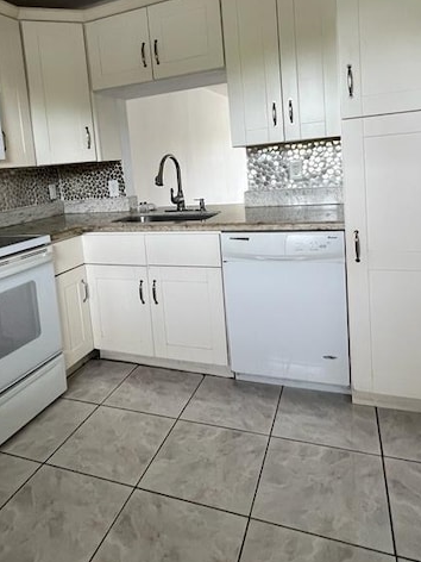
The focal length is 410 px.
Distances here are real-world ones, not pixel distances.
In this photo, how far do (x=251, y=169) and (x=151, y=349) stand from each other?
1265 millimetres

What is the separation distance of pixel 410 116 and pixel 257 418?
151 centimetres

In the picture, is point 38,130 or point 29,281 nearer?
point 29,281

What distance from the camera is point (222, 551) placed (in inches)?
58.5

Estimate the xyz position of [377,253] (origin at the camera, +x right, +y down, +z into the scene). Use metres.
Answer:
(0.72, -0.15, 1.91)

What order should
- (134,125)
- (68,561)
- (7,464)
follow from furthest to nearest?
(134,125)
(7,464)
(68,561)

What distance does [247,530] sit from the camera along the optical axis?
1555mm

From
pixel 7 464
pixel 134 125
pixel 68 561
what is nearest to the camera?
pixel 68 561

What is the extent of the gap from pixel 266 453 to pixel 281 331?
56cm

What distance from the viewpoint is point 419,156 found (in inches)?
68.0

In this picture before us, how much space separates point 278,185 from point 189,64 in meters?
0.91

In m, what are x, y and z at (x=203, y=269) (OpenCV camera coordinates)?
(-0.04, -0.08, 2.26)

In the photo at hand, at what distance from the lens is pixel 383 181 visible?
70.6 inches

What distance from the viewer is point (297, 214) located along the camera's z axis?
2216 millimetres

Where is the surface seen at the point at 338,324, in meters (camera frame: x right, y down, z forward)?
(0.59, 0.18, 2.10)

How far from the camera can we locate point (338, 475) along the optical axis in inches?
70.1

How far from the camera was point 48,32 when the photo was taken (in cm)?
227

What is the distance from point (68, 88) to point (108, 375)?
5.92ft

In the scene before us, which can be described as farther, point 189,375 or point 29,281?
point 189,375

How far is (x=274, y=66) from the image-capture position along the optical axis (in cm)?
212

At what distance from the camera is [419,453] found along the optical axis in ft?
6.17

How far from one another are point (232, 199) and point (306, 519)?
11.3 feet

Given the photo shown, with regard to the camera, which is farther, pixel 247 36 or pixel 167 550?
pixel 247 36
